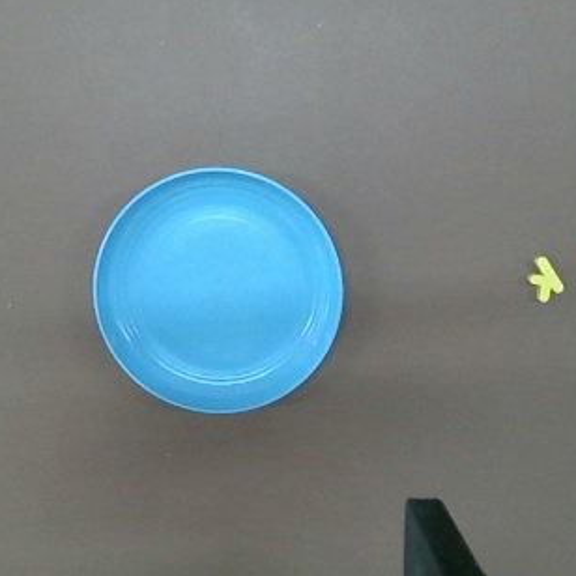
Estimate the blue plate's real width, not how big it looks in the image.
19.8 cm
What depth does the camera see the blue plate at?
59.2 cm
